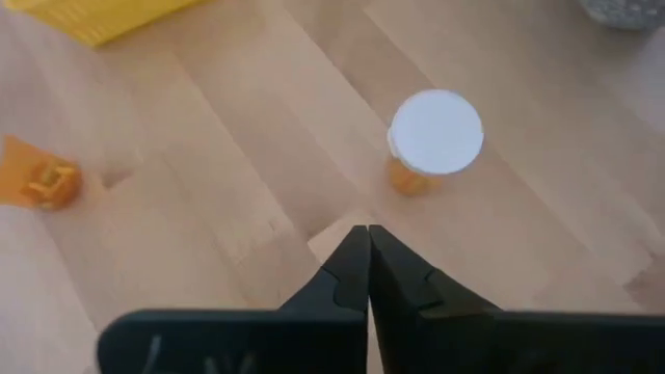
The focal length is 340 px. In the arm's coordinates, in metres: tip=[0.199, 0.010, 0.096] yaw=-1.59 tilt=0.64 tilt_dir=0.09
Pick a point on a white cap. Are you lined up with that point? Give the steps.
White cap: at (434, 133)
Going straight down, the gripper lands at: (362, 263)
Offset right in the image ≈ 0.037 m
Offset up in the image ≈ 0.061 m
Image right, in the arm's axes = (cos(yaw), sin(yaw)) = (cos(-1.59), sin(-1.59)) = (-0.019, -1.000)
Image up, in the arm's axes = (-sin(yaw), cos(yaw)) = (1.000, -0.019)
Move = offset right × image right + offset up × image up = 0.037 × (-0.019, -1.000) + 0.061 × (1.000, -0.019) = (0.060, -0.038) m
New position = tip + move = (0.199, 0.010) + (0.060, -0.038) = (0.259, -0.028) m
Distance to move = √(0.060² + (-0.038)²) = 0.071 m
Lined up (within 0.02 m)? 0.071 ≥ 0.02, so no
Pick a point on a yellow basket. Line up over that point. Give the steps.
Yellow basket: at (94, 20)
Going straight down, the gripper lands at: (362, 263)
Offset right in the image ≈ -0.190 m
Offset up in the image ≈ 0.170 m
Image right, in the arm's axes = (cos(yaw), sin(yaw)) = (cos(-1.59), sin(-1.59)) = (-0.019, -1.000)
Image up, in the arm's axes = (-sin(yaw), cos(yaw)) = (1.000, -0.019)
Move = offset right × image right + offset up × image up = -0.190 × (-0.019, -1.000) + 0.170 × (1.000, -0.019) = (0.174, 0.187) m
New position = tip + move = (0.199, 0.010) + (0.174, 0.187) = (0.373, 0.197) m
Distance to move = √(0.174² + 0.187²) = 0.255 m
Lined up before the move (within 0.02 m)? 0.255 ≥ 0.02, so no
